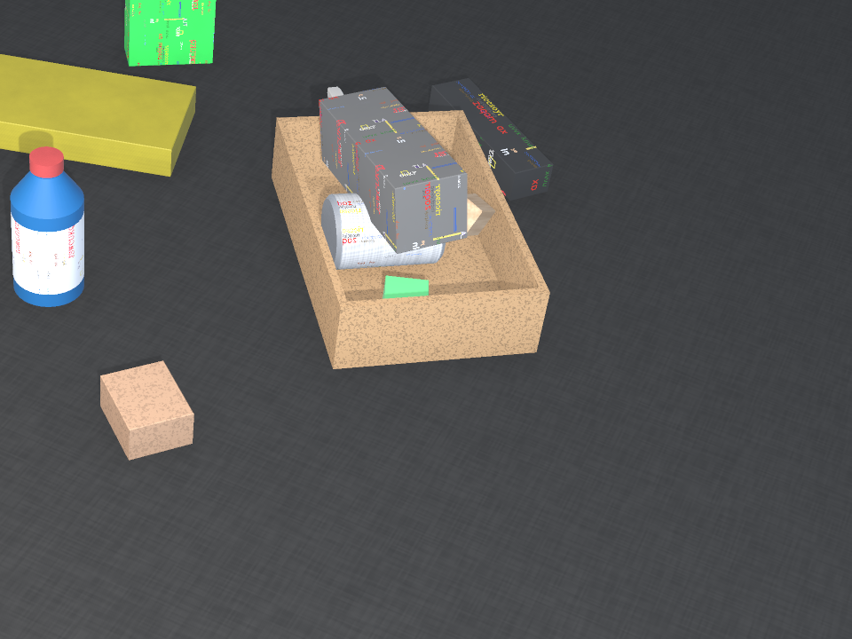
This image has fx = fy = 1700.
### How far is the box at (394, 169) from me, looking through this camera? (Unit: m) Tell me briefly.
The depth is 1.58 meters.

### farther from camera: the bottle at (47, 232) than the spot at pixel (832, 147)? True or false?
false

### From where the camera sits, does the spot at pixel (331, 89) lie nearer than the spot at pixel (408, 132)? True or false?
false

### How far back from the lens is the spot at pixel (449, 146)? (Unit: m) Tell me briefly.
1.81 meters.

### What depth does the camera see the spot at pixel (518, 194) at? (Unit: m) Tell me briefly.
1.81 meters from the camera.

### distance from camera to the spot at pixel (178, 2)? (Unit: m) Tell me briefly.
It's 1.87 meters away.

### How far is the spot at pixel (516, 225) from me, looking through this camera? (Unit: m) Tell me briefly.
1.65 meters or so.

